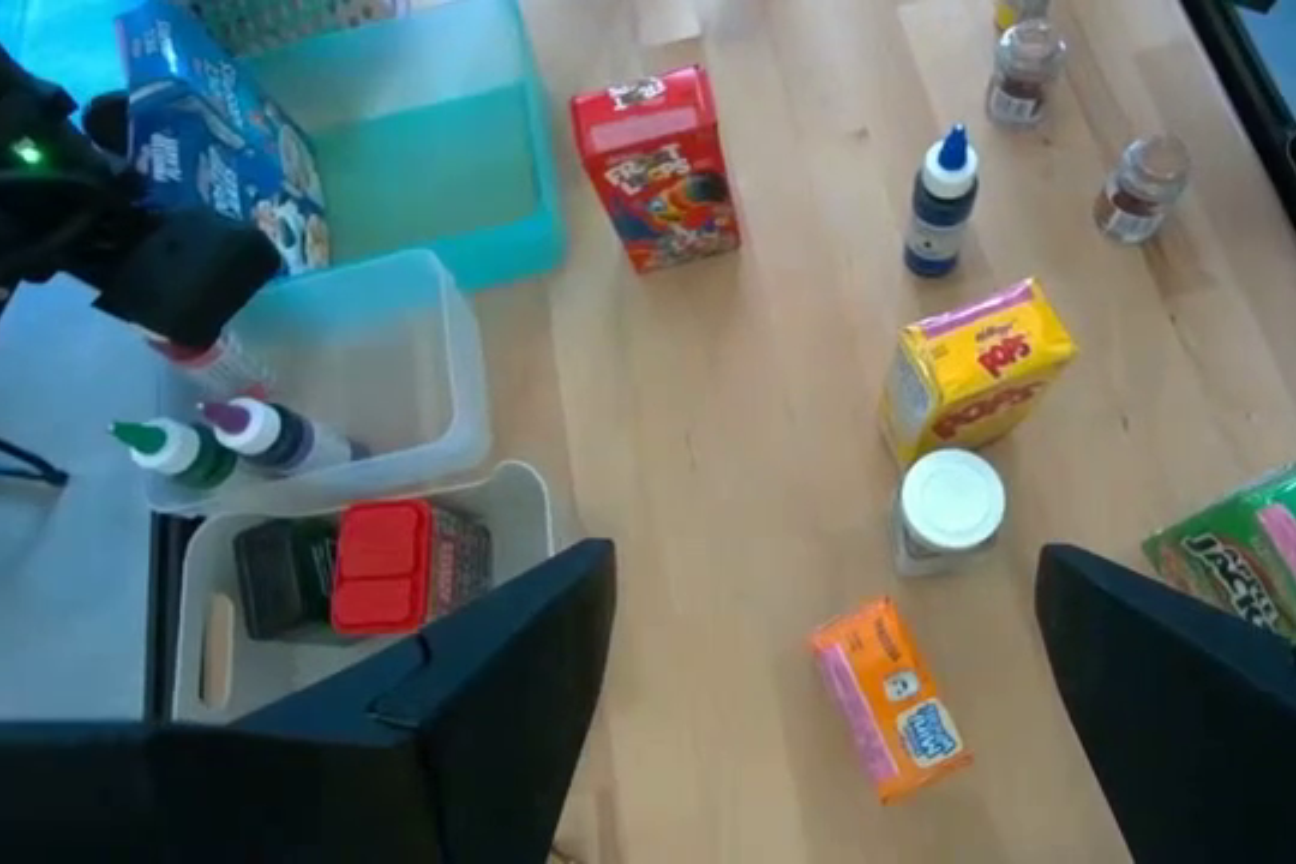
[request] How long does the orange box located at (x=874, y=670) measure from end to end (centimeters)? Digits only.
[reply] 7.0
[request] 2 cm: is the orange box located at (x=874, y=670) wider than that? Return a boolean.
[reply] True
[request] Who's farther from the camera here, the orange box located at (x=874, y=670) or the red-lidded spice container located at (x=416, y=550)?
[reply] red-lidded spice container
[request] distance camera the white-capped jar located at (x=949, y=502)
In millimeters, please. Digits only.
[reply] 341
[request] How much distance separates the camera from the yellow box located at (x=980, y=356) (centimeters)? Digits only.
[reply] 34.0
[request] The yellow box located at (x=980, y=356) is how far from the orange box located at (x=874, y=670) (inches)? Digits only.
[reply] 5.6
